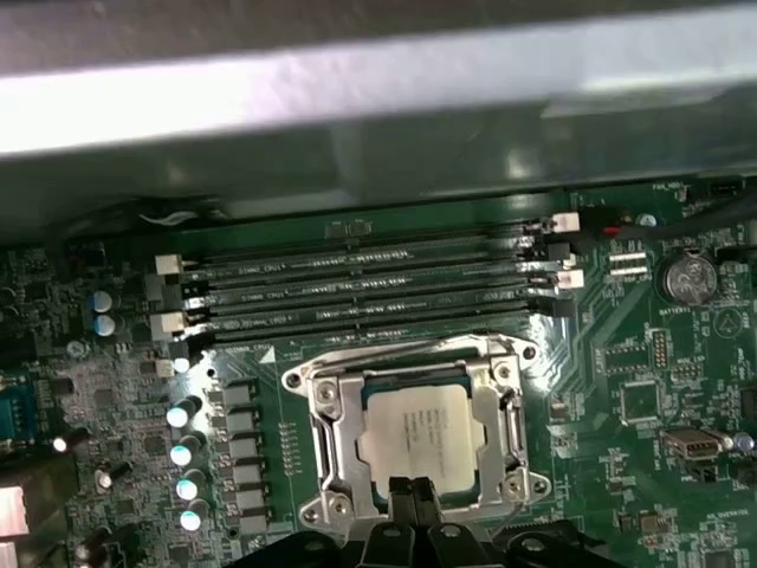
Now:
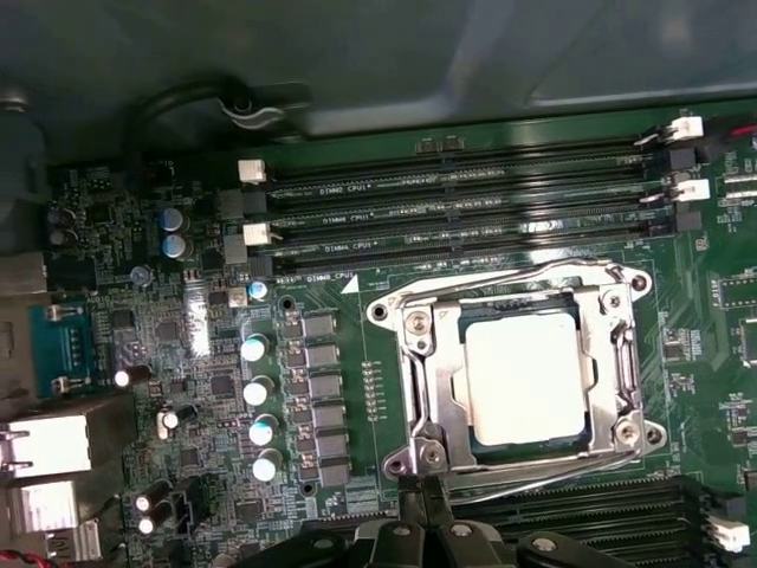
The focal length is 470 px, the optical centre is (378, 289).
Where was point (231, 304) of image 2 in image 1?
[160, 374]
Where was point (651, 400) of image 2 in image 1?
[538, 455]
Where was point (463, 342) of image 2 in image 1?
[365, 409]
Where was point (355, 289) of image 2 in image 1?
[272, 359]
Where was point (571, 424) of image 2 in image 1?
[463, 480]
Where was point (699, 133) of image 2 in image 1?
[576, 228]
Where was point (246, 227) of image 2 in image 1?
[164, 316]
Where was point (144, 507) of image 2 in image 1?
[83, 555]
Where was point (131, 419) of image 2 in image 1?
[73, 475]
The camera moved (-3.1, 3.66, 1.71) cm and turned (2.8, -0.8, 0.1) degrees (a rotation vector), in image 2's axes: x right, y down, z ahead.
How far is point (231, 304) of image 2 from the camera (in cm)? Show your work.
In image 1: (160, 374)
Lens distortion: small
With the camera's turn undone = (160, 374) rotated by (-2.8, 0.8, -0.1) degrees = (166, 398)
Parallax in y = 398 − 304 = 94 px
Pixels from centre = 398 − 289 = 109 px
Depth = (focal length × move down − pixels from centre × move ahead) ÷ parallax = (470 × 3.66 − 109 × 1.71) ÷ 94 = (1720.2 − 186.39) ÷ 94 = 1533.81 ÷ 94 = 16.3 cm
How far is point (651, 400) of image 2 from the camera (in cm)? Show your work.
In image 1: (538, 455)
Lens distortion: small
With the camera's turn undone = (538, 455) rotated by (-2.8, 0.8, -0.1) degrees = (549, 482)
Parallax in x = 549 − 651 = -102 px
Pixels from centre = 549 − 378 = 171 px
Depth = (focal length × move right − pixels from centre × move ahead) ÷ parallax = (470 × (-3.1) − 171 × 1.71) ÷ (-102) = (-1457 − 292.41) ÷ (-102) = -1749.41 ÷ (-102) = 17.2 cm
